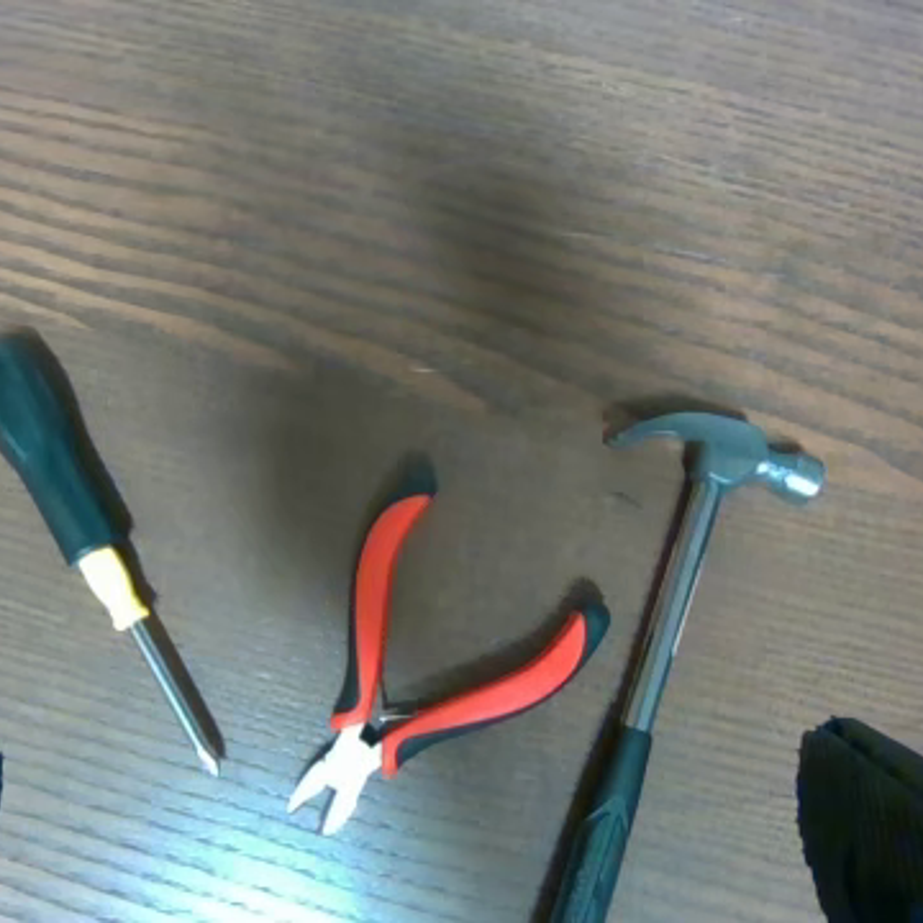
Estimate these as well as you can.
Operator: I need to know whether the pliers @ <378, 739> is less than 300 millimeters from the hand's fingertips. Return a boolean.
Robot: True
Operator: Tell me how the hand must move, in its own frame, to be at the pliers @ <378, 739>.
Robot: Left: 7 millimeters, down: 111 millimeters, forward: 116 millimeters
